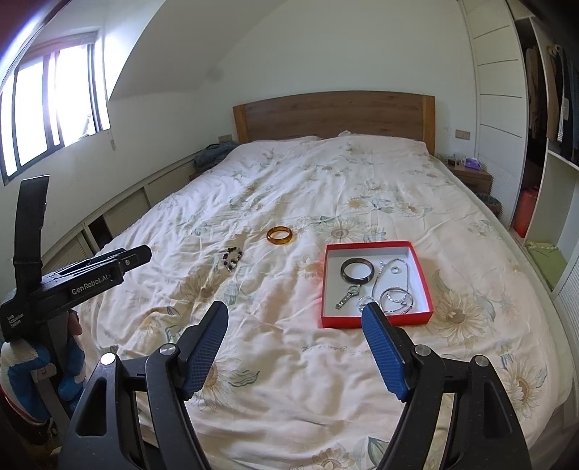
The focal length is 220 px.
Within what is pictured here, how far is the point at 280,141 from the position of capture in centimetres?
159.4

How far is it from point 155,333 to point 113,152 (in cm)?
156.2

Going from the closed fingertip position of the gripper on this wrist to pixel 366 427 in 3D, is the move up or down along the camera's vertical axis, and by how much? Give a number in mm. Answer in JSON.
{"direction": "down", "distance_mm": 207}

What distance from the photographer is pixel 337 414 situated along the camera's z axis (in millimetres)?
244

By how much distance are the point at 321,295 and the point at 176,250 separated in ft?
1.51

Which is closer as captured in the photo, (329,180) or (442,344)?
(442,344)

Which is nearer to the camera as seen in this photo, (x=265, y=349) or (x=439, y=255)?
(x=265, y=349)

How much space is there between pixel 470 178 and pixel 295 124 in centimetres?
159.8

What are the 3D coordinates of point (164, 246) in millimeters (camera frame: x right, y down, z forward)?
(-441, 0, 663)

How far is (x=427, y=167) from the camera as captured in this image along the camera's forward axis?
1100 millimetres

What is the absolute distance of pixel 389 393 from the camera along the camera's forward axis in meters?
0.25

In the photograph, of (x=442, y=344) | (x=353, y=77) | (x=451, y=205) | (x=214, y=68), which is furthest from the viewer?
(x=214, y=68)

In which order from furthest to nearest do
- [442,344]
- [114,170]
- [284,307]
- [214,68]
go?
1. [214,68]
2. [114,170]
3. [284,307]
4. [442,344]

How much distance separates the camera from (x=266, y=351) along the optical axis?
343 mm

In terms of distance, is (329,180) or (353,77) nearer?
(329,180)

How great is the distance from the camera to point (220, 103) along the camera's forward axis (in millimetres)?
1871

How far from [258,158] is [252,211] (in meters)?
0.87

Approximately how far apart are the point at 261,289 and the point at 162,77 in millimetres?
2035

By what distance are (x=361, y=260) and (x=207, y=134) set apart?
232.1 centimetres

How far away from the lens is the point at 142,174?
1.45 meters

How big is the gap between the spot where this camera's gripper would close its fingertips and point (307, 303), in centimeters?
32.3

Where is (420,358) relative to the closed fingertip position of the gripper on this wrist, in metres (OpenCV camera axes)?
(0.048, 0.007, -0.060)

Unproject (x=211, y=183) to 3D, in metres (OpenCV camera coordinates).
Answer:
(-0.503, -0.382, 1.241)

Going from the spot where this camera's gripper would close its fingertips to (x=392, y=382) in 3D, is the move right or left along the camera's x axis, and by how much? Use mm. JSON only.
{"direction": "right", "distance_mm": 39}

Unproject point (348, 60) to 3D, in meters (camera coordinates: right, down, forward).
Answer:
(0.459, -1.608, 1.387)

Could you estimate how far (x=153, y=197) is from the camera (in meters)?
1.61

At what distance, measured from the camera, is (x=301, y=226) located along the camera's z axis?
2.200 ft
